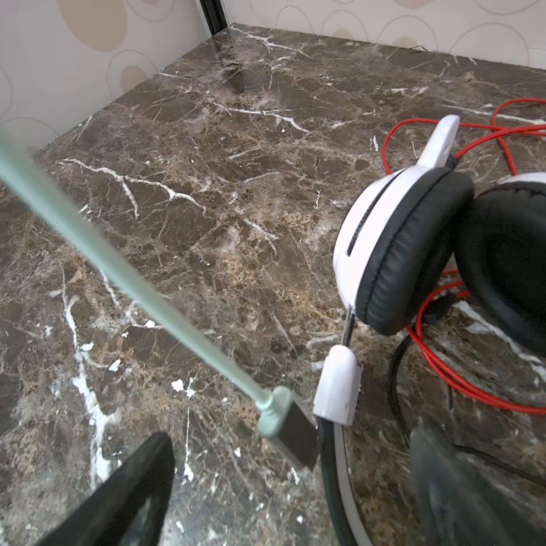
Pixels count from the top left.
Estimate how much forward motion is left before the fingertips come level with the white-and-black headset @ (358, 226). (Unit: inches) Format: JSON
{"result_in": 4}

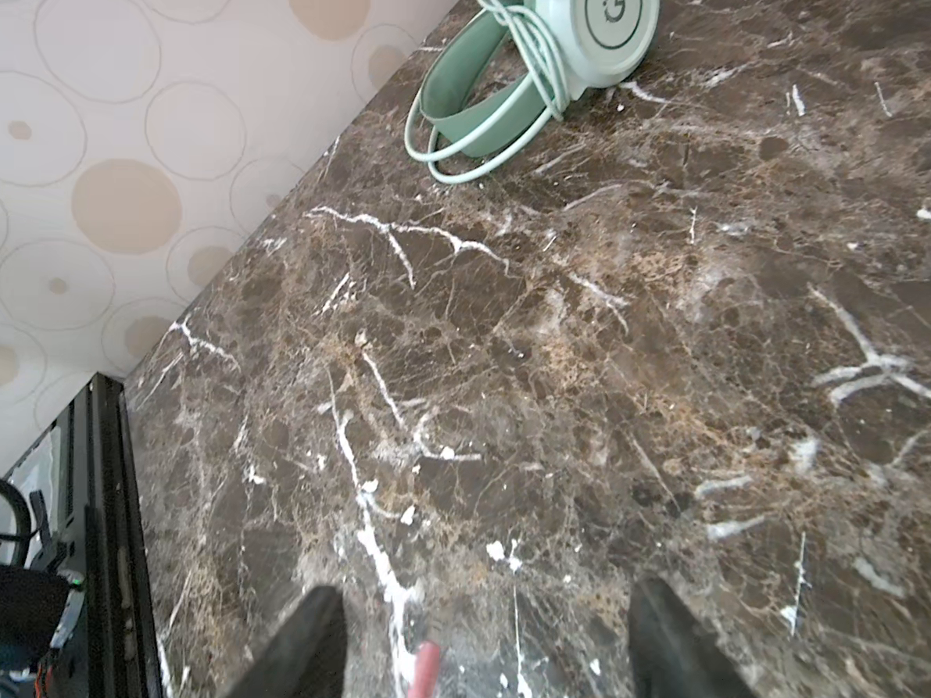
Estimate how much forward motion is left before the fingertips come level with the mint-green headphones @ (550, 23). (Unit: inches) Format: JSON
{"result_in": 13}

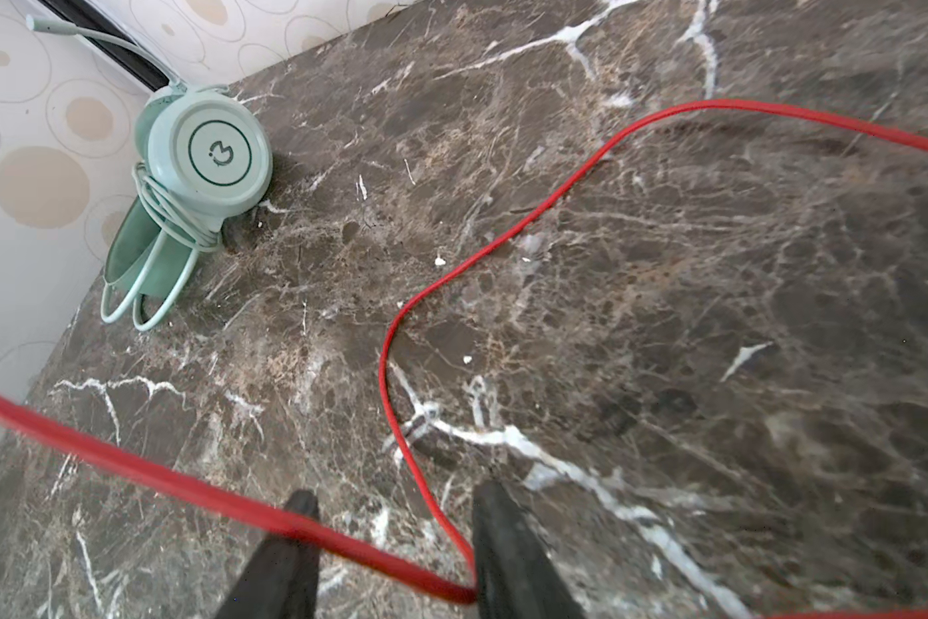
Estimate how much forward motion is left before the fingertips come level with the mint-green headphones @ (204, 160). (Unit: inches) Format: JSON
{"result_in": 12}

